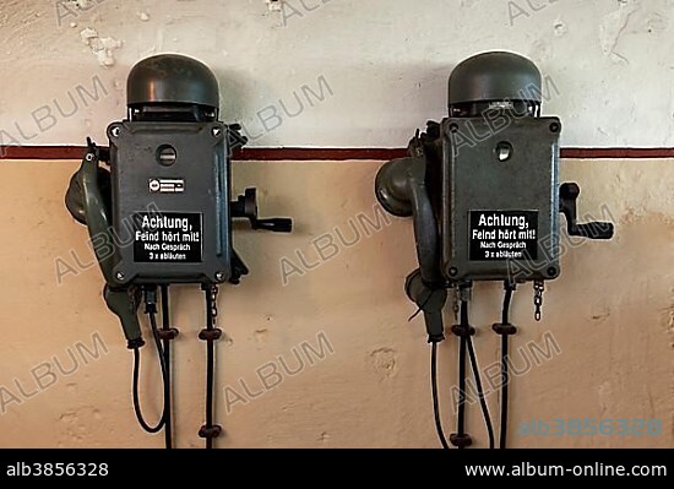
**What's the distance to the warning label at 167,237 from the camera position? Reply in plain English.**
The camera sees the warning label at 167,237 at a depth of 57.6 inches.

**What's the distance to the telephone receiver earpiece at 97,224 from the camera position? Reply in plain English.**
The camera sees the telephone receiver earpiece at 97,224 at a depth of 58.2 inches.

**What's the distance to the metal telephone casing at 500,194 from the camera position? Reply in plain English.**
The camera sees the metal telephone casing at 500,194 at a depth of 58.0 inches.

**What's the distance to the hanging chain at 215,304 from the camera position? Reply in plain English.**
The camera sees the hanging chain at 215,304 at a depth of 63.3 inches.

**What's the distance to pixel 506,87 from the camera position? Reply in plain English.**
The camera sees pixel 506,87 at a depth of 58.5 inches.

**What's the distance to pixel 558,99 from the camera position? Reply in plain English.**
The camera sees pixel 558,99 at a depth of 63.4 inches.

